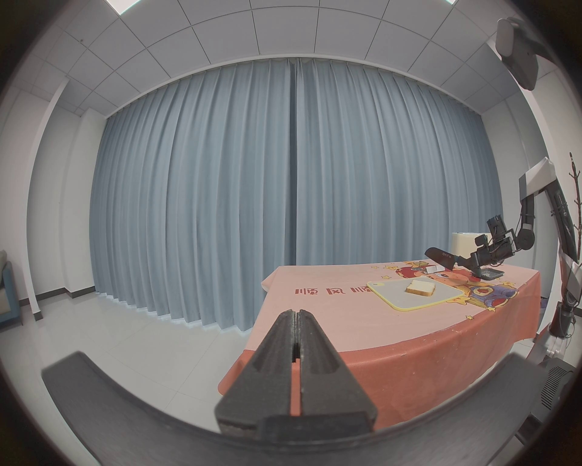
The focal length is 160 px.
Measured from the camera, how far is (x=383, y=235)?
122.9 cm

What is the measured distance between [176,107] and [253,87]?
0.90m

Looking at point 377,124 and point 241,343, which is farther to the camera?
point 377,124

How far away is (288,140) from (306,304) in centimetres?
125.7

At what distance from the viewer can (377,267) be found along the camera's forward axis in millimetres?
672

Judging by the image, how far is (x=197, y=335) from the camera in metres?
1.11

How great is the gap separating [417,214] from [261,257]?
147.4cm

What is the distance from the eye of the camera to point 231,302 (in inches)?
51.21

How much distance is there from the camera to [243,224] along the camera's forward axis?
125.0 centimetres

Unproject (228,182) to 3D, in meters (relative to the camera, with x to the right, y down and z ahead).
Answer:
(-0.523, -0.417, 1.266)

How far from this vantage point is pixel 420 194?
1.21 meters

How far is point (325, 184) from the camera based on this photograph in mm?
1210

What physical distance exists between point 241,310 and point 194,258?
619 millimetres

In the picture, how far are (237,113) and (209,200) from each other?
2.871 feet

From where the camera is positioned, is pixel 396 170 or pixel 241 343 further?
pixel 396 170

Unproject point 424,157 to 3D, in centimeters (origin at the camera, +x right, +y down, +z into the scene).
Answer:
(133.7, -73.7, 119.3)

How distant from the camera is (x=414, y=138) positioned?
1.19m

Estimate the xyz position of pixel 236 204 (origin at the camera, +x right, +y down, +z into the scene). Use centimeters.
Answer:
(-42.7, -21.5, 122.6)

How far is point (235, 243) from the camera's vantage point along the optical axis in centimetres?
124.1

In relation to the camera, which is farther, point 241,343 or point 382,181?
point 382,181

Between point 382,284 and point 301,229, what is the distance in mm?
808
